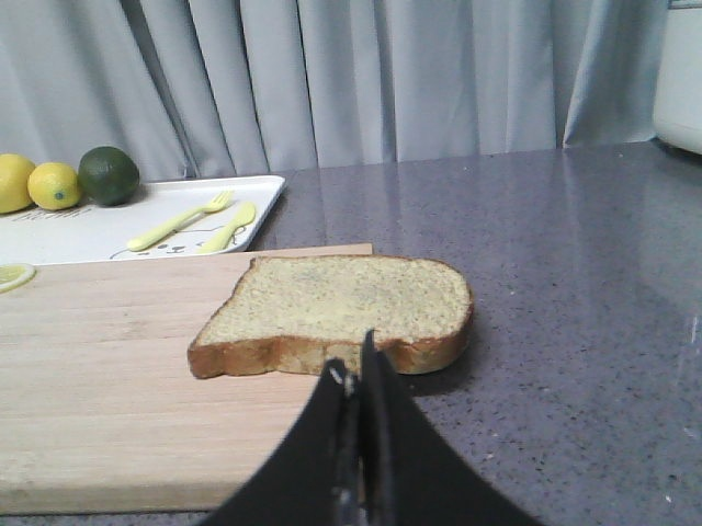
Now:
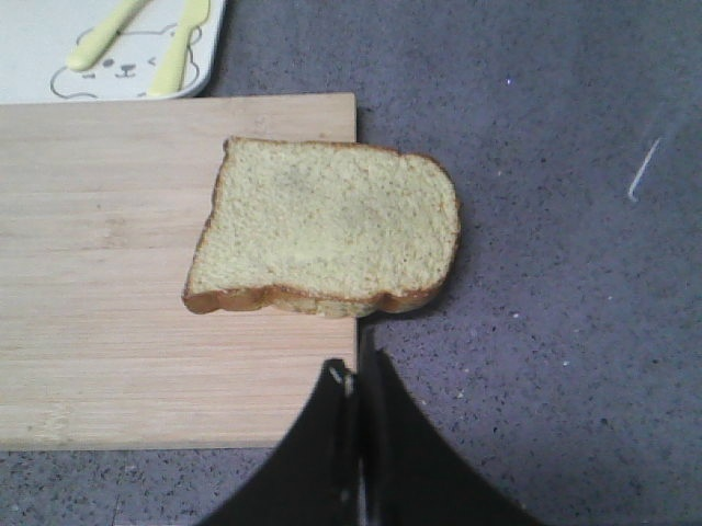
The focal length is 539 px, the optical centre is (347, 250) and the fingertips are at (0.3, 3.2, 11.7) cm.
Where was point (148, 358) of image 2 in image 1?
[139, 414]
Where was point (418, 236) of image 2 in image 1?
[429, 305]
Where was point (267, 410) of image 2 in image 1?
[259, 451]
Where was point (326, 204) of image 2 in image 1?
[339, 287]
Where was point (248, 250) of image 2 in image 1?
[260, 317]
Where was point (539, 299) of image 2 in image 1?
[569, 376]
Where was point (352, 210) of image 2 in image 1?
[364, 290]
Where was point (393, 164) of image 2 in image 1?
[404, 265]
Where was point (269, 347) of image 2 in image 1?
[270, 401]
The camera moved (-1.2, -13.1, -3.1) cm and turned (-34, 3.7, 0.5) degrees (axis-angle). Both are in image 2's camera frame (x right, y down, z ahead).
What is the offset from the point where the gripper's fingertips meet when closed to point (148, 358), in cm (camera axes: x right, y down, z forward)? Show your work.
In image 1: (139, 414)
Lens distortion: small
With the camera's turn undone = (139, 414) rotated by (34, -3.7, -0.5) degrees = (97, 86)
Shift in y = 86 - 358 = -272 px
Pixels from centre = 86 - 250 = -164 px
Depth = (focal length * move down - pixels from centre * move ahead) / shift = (539 * (-13.1) - (-164) * (-3.1)) / (-272) = (-7060.9 - 508.4) / (-272) = -7569.3 / (-272) = 27.8 cm
Right of the camera = (x - centre x) * depth / focal length = (148 - 347) * 27.8 / 539 = -10.3 cm
Down from the camera = (y - centre y) * depth / focal length = (358 - 250) * 27.8 / 539 = 5.6 cm
Offset = (right, down, depth) - fingertips = (-10.3, 5.6, 27.8) - (0.3, 3.2, 11.7) = (-10.6, 2.4, 16.1) cm
Between the fingers? no
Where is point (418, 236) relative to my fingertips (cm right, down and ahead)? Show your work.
In image 1: (429, 305)
Lens distortion: small
With the camera's turn undone = (429, 305) rotated by (34, -3.7, -0.5) degrees = (400, -39)
Shift in y = -39 - 236 = -275 px
Pixels from centre = -39 - 250 = -289 px
Depth = (focal length * move down - pixels from centre * move ahead) / shift = (539 * (-13.1) - (-289) * (-3.1)) / (-275) = (-7060.9 - 895.9) / (-275) = -7956.8 / (-275) = 28.9 cm
Right of the camera = (x - centre x) * depth / focal length = (418 - 347) * 28.9 / 539 = 3.8 cm
Down from the camera = (y - centre y) * depth / focal length = (236 - 250) * 28.9 / 539 = -0.8 cm
Offset = (right, down, depth) - fingertips = (3.8, -0.8, 28.9) - (0.3, 3.2, 11.7) = (3.5, -4.0, 17.2) cm
Between the fingers? no
